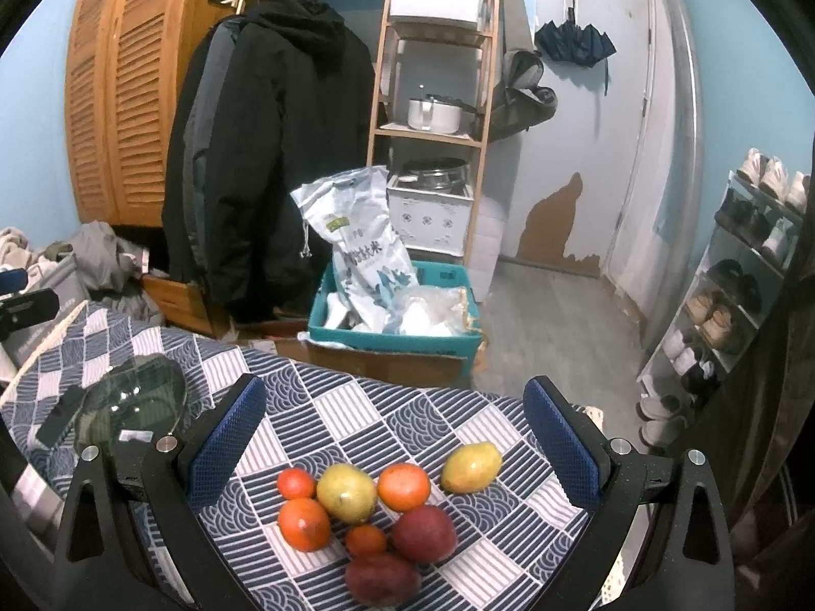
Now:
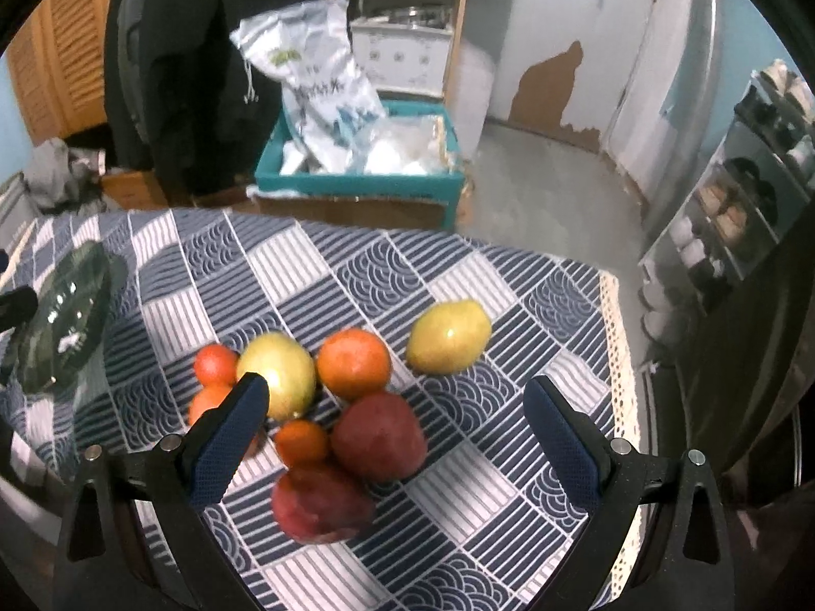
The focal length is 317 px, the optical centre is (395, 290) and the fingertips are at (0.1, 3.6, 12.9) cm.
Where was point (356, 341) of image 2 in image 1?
[408, 471]
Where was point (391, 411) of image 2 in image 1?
[436, 516]
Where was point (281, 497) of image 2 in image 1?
[355, 573]
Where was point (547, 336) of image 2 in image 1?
[544, 462]
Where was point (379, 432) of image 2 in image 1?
[428, 529]
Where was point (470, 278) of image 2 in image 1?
[486, 424]
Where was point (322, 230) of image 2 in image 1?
[374, 386]
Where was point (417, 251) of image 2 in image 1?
[447, 405]
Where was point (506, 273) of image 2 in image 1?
[514, 418]
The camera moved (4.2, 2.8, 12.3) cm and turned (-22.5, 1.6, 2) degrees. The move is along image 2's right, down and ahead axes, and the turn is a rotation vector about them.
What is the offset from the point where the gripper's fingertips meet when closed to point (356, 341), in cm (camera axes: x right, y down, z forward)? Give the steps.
Match in image 1: (408, 471)
Lens distortion: too large to triangulate
Estimated depth ≈ 25.4 cm
Right of the camera = (x - centre x) × depth / focal length = (356 - 395) × 25.4 / 317 = -3.1 cm
Down from the camera = (y - centre y) × depth / focal length = (341 - 290) × 25.4 / 317 = 4.1 cm
From the fingertips = (right, down, depth) - fingertips = (-3.1, 4.1, 25.4) - (0.1, 3.6, 12.9) = (-3.2, 0.5, 12.5) cm
Between the fingers? no
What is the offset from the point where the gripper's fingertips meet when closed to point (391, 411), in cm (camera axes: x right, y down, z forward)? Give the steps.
Match in image 1: (436, 516)
Lens distortion: too large to triangulate
Estimated depth ≈ 20.9 cm
Right of the camera ≈ -0.3 cm
Down from the camera ≈ 8.4 cm
From the fingertips = (right, down, depth) - fingertips = (-0.3, 8.4, 20.9) - (0.1, 3.6, 12.9) = (-0.4, 4.8, 8.0) cm
Between the fingers? no
